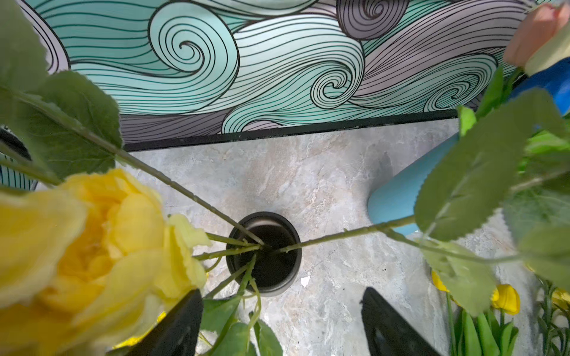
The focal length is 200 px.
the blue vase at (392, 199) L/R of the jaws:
Right.
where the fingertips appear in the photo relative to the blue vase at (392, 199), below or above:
Below.
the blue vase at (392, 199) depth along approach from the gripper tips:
23 cm.
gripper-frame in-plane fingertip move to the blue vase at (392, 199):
Right: 19 cm, then down: 9 cm.
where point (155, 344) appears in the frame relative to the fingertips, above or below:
Below.
